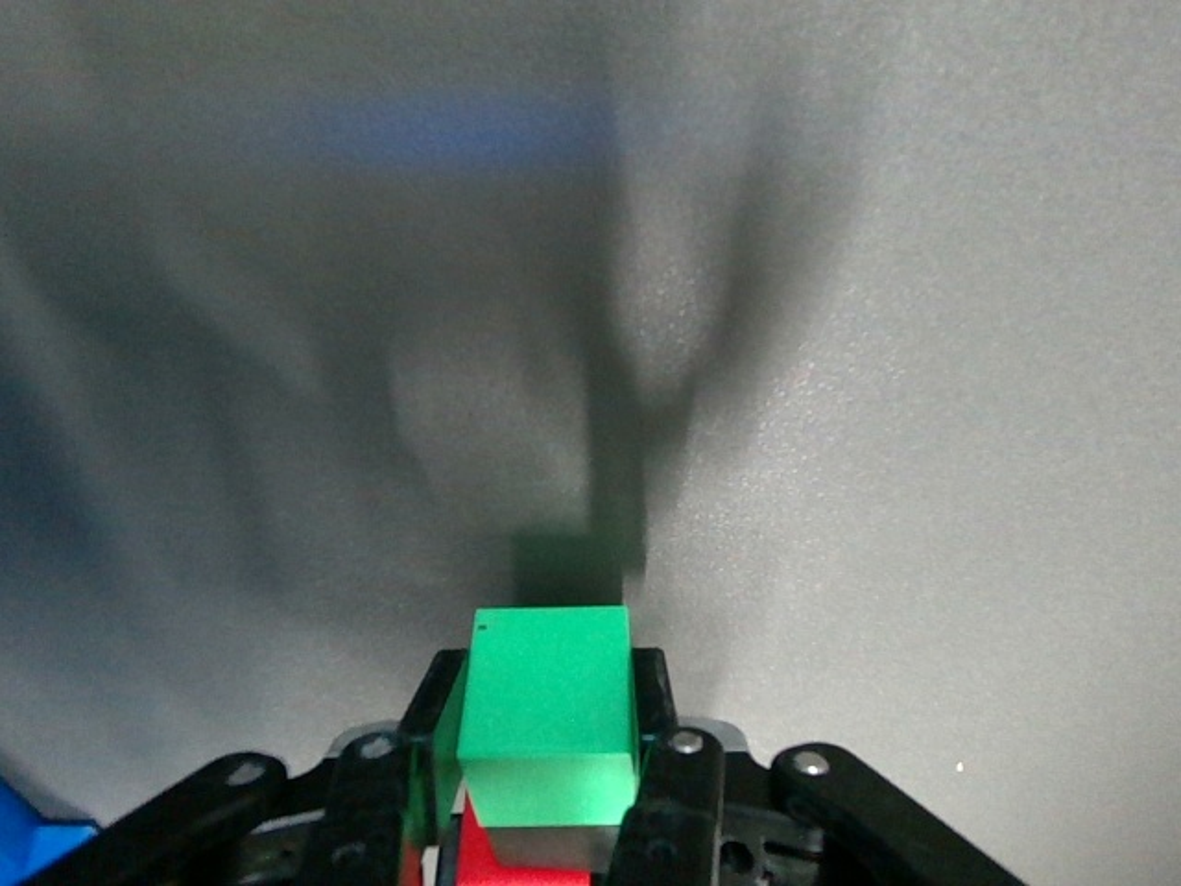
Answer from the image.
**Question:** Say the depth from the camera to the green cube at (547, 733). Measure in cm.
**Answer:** About 13.5 centimeters.

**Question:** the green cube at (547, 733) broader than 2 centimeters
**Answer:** Yes.

